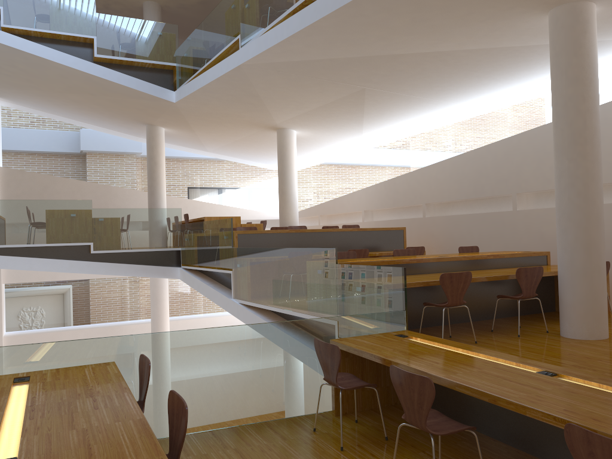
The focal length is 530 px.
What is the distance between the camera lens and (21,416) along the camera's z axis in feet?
8.69

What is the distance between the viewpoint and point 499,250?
845cm

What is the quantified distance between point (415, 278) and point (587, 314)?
5.38 ft

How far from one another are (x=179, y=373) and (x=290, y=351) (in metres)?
0.88

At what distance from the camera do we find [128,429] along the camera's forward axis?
7.72 feet

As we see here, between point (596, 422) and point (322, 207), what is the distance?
38.6 ft

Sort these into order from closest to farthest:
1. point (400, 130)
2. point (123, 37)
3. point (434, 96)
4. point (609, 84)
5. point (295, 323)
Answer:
point (295, 323)
point (609, 84)
point (434, 96)
point (123, 37)
point (400, 130)

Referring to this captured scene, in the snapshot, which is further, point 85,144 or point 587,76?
point 85,144

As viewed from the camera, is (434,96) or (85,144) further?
(85,144)

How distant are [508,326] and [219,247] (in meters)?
4.54

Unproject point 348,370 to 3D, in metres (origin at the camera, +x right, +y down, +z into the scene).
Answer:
(0.35, 1.14, 4.29)

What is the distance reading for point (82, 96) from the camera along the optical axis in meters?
11.2

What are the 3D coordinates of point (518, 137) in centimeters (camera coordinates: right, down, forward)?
(323, -140, 807)

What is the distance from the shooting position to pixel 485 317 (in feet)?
21.0

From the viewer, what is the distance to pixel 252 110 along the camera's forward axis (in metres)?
10.3

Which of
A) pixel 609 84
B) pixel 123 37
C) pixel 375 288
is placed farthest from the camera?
pixel 123 37

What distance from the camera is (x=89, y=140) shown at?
14.0 metres

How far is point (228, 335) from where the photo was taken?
13.3 ft

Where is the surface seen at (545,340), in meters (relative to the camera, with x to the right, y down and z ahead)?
(2.31, 1.07, 5.11)

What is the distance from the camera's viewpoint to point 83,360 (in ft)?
12.1

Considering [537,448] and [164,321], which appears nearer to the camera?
[537,448]

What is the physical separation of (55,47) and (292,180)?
5.18 metres

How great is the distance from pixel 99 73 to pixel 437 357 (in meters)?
8.55
